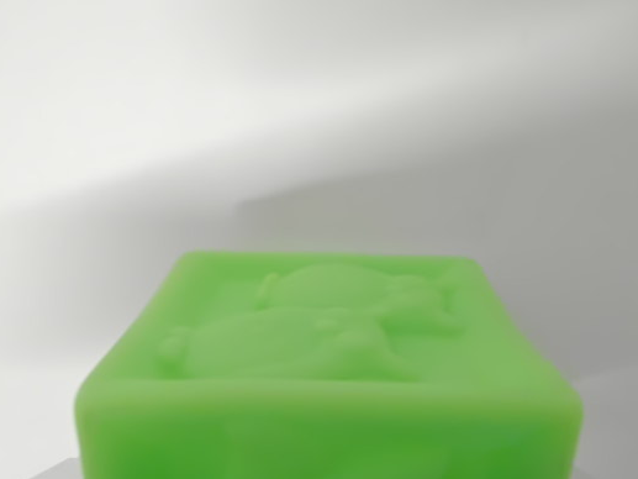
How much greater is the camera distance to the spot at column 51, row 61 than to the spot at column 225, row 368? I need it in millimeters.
60
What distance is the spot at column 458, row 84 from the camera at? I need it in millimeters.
134
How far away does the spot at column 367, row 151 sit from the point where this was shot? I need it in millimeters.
138
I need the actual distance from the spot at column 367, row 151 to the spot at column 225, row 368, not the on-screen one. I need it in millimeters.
75
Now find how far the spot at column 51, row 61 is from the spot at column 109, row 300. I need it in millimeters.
54
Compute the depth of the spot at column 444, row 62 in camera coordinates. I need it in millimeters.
132
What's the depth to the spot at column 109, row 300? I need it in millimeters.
149
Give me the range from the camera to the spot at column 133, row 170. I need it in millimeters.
140
